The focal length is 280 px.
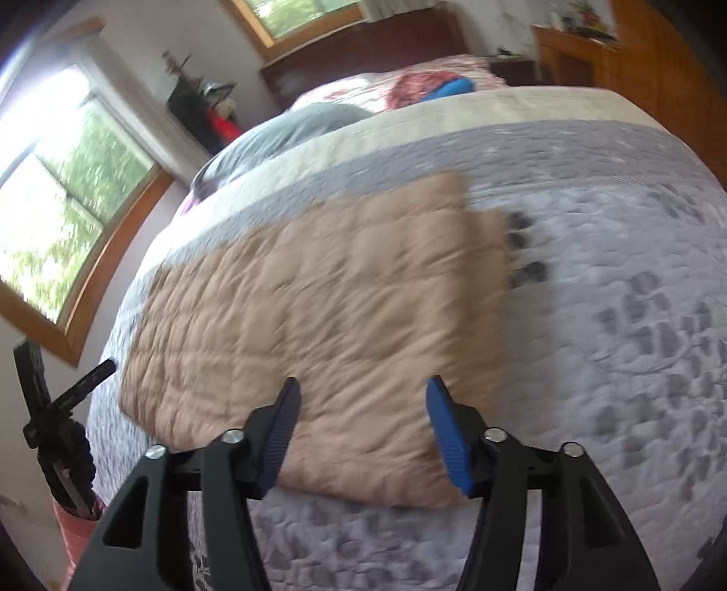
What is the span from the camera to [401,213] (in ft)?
0.751

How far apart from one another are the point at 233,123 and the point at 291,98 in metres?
0.595

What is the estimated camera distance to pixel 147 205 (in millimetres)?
1297

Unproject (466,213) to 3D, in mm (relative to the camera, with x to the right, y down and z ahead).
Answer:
(84, -78, 205)

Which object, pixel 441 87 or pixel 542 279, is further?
pixel 441 87

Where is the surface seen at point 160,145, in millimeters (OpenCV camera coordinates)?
(-1360, -1102, 1237)

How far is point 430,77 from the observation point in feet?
3.314

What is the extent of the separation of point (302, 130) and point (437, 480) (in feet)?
3.062

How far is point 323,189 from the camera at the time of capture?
38.1 cm

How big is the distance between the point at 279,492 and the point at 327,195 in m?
0.361

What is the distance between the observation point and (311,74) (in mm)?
1737

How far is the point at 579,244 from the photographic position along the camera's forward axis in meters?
0.182

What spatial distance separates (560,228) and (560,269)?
0.047 m

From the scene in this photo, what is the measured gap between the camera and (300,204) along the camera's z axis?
1.267 feet

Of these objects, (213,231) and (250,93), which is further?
(250,93)

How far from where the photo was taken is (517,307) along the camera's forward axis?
0.186 metres

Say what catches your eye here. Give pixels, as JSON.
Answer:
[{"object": "grey patterned bedspread", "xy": [636, 273]}]

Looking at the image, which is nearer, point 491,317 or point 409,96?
point 491,317
